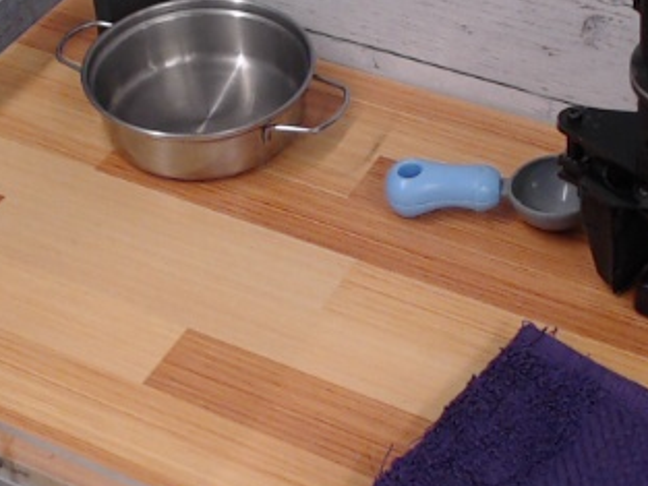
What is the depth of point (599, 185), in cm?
43.8
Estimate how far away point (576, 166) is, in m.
0.45
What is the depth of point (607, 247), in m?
0.45
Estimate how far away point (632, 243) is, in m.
0.46
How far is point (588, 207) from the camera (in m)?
0.44
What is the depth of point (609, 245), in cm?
45.0
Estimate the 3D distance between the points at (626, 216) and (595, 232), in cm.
1.6
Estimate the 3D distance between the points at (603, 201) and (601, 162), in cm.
1.4
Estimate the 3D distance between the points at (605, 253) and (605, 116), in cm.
5.1
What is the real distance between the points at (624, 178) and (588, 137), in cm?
2.0
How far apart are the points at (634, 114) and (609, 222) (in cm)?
3.8
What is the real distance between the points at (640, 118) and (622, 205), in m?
0.05
